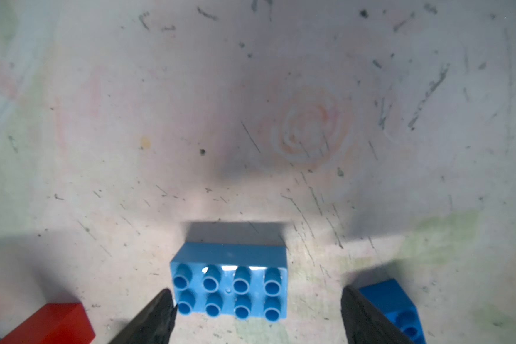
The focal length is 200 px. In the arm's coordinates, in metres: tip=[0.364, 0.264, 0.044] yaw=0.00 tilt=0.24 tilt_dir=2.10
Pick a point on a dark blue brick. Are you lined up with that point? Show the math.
Dark blue brick: pixel (395, 302)
Going straight down, the gripper lands at: (256, 282)
Offset right in the image ≈ 0.074 m
Offset up in the image ≈ -0.011 m
Image right, in the arm's axes = (cos(yaw), sin(yaw)) = (cos(0.00), sin(0.00)) = (1.000, 0.000)
Image up, in the arm's axes = (-sin(yaw), cos(yaw)) = (0.000, 1.000)
Move = offset right · image right + offset up · image up = 0.074 · (1.000, 0.000) + (-0.011) · (0.000, 1.000) = (0.074, -0.011) m
New position = tip + move = (0.364, 0.264) + (0.074, -0.011) = (0.438, 0.253) m
Distance to move = √(0.074² + (-0.011)²) = 0.075 m
Lined up (within 0.02 m)? 0.075 ≥ 0.02, so no
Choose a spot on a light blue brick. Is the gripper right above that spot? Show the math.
Light blue brick: pixel (229, 265)
Going straight down, the gripper lands at: (256, 282)
Offset right in the image ≈ -0.015 m
Offset up in the image ≈ 0.008 m
Image right, in the arm's axes = (cos(yaw), sin(yaw)) = (cos(0.00), sin(0.00)) = (1.000, 0.000)
Image up, in the arm's axes = (-sin(yaw), cos(yaw)) = (0.000, 1.000)
Move = offset right · image right + offset up · image up = -0.015 · (1.000, 0.000) + 0.008 · (0.000, 1.000) = (-0.015, 0.008) m
New position = tip + move = (0.364, 0.264) + (-0.015, 0.008) = (0.349, 0.272) m
Distance to move = √((-0.015)² + 0.008²) = 0.017 m
Lined up (within 0.02 m)? 0.017 < 0.02, so yes
